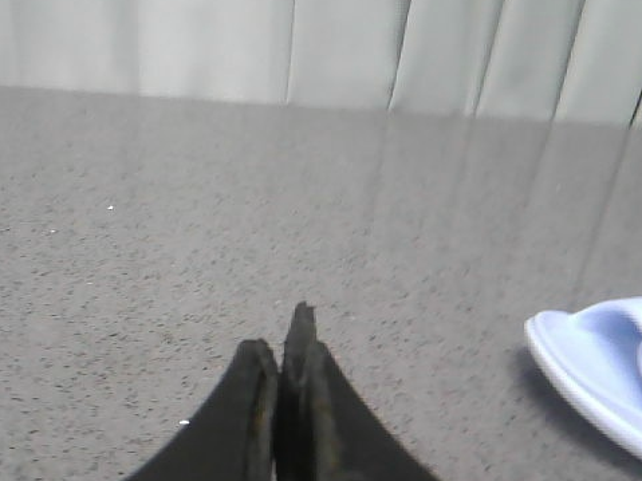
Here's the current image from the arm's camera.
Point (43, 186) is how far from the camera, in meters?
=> 0.492 m
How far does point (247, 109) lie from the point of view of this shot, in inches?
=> 27.8 in
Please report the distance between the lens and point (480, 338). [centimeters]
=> 37.9 cm
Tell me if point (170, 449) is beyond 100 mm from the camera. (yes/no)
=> No
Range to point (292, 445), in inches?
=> 4.2 in
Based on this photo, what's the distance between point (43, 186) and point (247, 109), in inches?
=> 10.7 in
